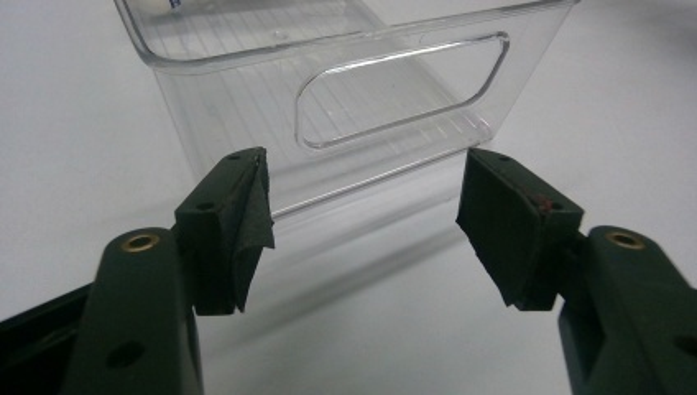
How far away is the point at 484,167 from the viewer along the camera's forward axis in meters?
0.095

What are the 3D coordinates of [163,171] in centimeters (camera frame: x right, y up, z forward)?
(-8.4, 1.2, 16.0)

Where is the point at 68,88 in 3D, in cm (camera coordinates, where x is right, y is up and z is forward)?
(-14.7, 5.8, 18.5)

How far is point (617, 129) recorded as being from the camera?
0.721 ft

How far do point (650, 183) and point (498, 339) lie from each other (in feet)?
0.455

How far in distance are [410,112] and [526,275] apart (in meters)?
0.141

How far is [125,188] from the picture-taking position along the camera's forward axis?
0.502ft

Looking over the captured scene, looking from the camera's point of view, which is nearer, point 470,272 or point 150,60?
point 150,60

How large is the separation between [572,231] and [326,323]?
3.44 inches

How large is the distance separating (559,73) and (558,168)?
0.099 meters

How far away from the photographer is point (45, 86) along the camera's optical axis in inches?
7.25

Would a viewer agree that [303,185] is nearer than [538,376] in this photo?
No

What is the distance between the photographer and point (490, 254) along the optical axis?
0.094 meters

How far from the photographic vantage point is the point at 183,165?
16.4 centimetres

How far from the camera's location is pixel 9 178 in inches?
5.89

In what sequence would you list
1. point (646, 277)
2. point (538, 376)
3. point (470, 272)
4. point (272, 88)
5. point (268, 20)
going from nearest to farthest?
point (646, 277) → point (272, 88) → point (538, 376) → point (470, 272) → point (268, 20)

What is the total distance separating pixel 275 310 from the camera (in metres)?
0.131

